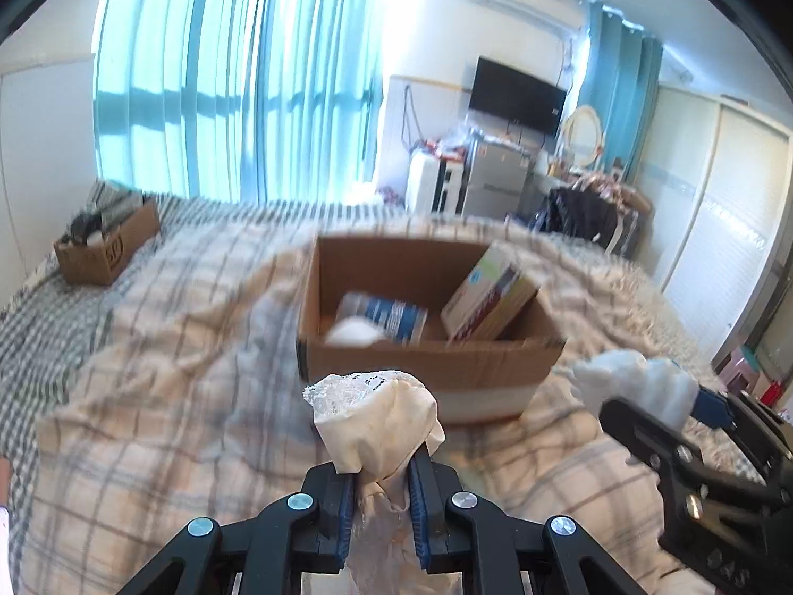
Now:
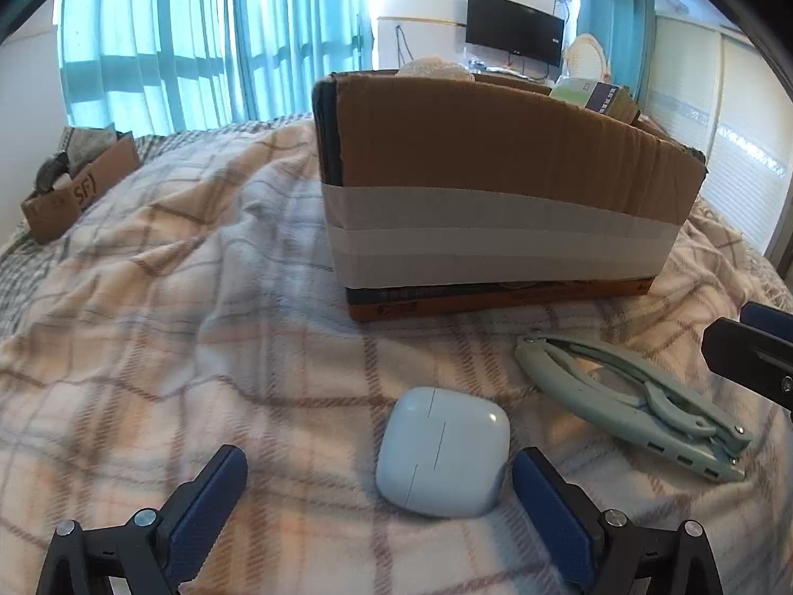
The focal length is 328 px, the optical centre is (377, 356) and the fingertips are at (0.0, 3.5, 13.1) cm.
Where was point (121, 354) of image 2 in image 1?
[176, 432]
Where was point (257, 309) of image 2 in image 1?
[261, 423]
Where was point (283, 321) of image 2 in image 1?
[275, 434]
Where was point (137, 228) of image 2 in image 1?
[175, 333]
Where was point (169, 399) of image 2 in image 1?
[206, 462]
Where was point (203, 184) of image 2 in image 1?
[221, 303]
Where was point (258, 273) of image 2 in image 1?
[262, 400]
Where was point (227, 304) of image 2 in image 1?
[243, 414]
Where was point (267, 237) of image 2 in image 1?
[266, 368]
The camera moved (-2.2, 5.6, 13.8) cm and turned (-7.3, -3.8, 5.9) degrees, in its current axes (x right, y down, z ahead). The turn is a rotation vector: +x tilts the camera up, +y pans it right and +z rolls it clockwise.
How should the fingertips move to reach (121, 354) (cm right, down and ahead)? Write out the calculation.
Same point in image 1: (176, 432)
Lens distortion: too large to triangulate
Depth ≈ 14.1 cm
Right of the camera ≈ -14.3 cm
Down from the camera ≈ -0.1 cm
From the fingertips = (right, down, depth) − fingertips = (-14.3, -0.1, 14.1) − (0.0, 3.5, 13.1) = (-14.3, -3.6, 1.0) cm
Between the fingers? no
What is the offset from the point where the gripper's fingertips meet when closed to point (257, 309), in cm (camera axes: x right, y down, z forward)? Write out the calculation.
Same point in image 1: (261, 423)
Lens distortion: too large to triangulate
Depth ≈ 15.2 cm
Right of the camera ≈ -5.9 cm
Down from the camera ≈ -2.3 cm
From the fingertips = (right, down, depth) − fingertips = (-5.9, -2.3, 15.2) − (0.0, 3.5, 13.1) = (-5.9, -5.8, 2.1) cm
Between the fingers? no
